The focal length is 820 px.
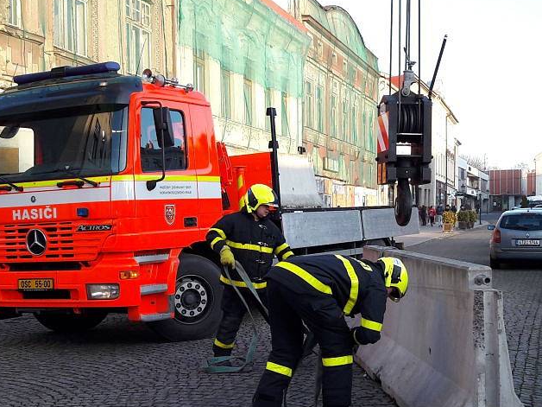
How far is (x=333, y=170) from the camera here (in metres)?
41.8

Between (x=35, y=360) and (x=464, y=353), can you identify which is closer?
(x=464, y=353)

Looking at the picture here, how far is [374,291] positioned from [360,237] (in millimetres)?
8149

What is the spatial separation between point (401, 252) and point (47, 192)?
12.0ft

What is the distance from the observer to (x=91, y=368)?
7856 mm

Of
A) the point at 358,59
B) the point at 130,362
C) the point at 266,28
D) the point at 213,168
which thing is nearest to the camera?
the point at 130,362

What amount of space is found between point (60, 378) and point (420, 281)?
11.2ft

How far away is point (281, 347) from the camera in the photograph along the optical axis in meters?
5.33

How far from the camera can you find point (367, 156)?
49871 millimetres

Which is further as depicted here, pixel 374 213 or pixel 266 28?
pixel 266 28

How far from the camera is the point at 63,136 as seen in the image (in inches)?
340

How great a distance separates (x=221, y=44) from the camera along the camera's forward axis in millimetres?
27719

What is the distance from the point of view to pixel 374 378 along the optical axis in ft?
22.9

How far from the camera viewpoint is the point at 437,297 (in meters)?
5.86

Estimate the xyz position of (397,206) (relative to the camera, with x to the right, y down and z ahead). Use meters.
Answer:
(1.59, 0.04, 10.26)

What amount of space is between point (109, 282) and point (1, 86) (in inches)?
407

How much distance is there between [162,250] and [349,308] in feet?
13.0

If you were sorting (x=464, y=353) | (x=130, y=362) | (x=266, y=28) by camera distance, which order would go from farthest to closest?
(x=266, y=28)
(x=130, y=362)
(x=464, y=353)

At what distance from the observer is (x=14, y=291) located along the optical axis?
28.5ft

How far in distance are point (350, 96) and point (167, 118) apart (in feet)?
127

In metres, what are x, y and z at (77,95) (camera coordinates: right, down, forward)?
(-2.01, -1.12, 8.55)

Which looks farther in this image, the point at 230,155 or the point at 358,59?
the point at 358,59

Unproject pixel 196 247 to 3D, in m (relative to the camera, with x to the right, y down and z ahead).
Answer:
(-0.88, 0.52, 9.60)
